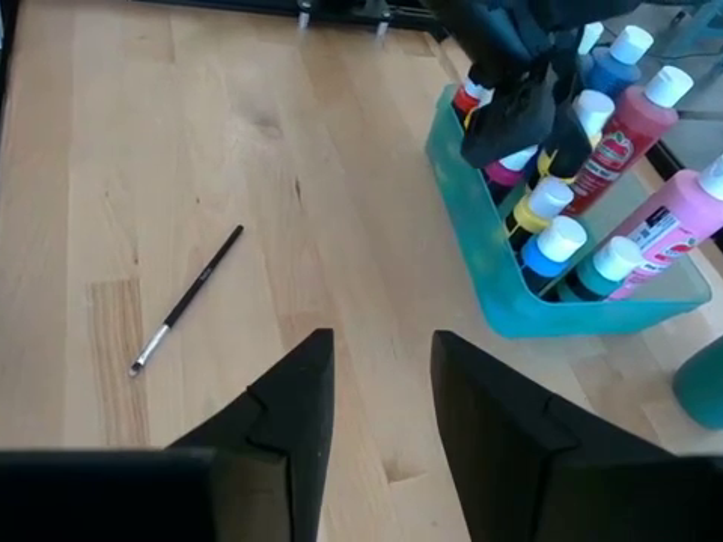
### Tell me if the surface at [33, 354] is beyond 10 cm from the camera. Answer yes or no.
Yes

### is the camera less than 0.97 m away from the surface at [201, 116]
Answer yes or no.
Yes

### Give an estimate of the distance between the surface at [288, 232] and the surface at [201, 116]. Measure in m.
0.152 m or so.

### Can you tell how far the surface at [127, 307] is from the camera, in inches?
Approximately 13.0 in.

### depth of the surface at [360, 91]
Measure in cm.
55.1 cm, roughly.

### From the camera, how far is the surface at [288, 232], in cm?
Close to 40.9 cm.

